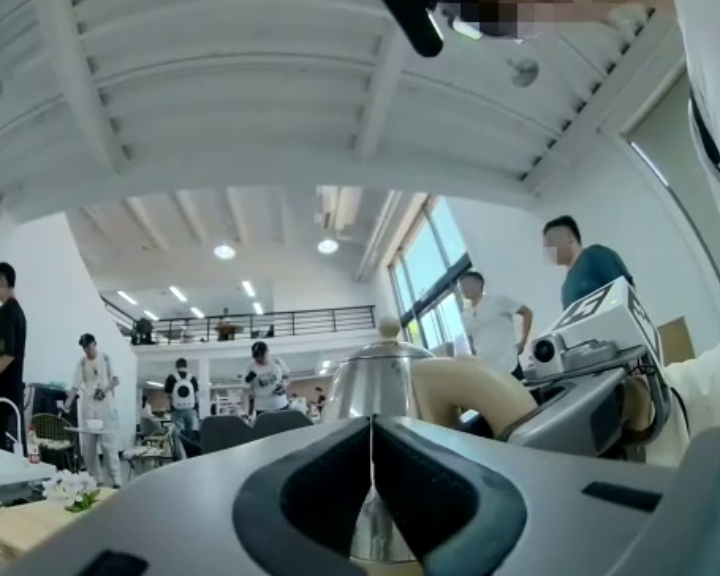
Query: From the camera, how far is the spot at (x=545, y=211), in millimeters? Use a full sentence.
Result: From the viewpoint of this photo, the spot at (x=545, y=211) is 2180 mm away.
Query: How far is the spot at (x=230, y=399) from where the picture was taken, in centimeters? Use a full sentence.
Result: In camera coordinates, the spot at (x=230, y=399) has a depth of 522 cm.
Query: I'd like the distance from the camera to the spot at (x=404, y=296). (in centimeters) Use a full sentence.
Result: The distance from the camera to the spot at (x=404, y=296) is 650 cm.
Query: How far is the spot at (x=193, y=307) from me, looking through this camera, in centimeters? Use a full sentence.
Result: The distance between the lens and the spot at (x=193, y=307) is 616 cm.
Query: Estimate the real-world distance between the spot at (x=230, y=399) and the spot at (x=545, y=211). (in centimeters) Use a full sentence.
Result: The spot at (x=545, y=211) lies at a distance from the spot at (x=230, y=399) of about 710 cm.
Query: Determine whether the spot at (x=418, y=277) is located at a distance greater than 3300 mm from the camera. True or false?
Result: True
